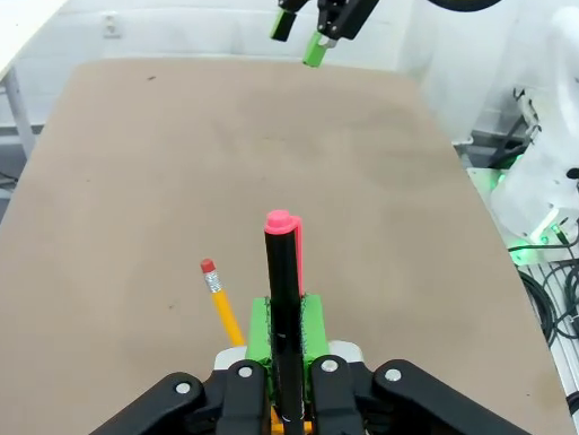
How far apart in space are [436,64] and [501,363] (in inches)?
59.03

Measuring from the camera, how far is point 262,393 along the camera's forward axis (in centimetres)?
9.3

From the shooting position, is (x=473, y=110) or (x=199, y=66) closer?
(x=199, y=66)

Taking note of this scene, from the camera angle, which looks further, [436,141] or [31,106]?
[31,106]

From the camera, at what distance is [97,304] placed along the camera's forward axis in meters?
0.339

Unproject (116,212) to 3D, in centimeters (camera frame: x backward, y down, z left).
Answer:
(-41.0, -0.5, 18.4)

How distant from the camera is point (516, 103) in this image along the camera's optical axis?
5.970 ft

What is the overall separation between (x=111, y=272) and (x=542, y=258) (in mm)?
676

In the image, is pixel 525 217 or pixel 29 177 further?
pixel 525 217

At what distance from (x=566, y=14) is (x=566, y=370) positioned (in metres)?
0.545

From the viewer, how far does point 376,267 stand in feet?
1.349

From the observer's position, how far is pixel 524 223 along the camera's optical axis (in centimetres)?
63.2

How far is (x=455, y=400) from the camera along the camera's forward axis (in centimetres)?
8.5

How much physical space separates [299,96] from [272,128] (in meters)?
0.094

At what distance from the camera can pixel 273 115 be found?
0.556 meters

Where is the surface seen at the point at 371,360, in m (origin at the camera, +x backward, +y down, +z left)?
(-0.343, 0.127, -0.074)

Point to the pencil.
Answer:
(221, 305)

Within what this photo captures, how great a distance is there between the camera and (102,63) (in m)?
0.603
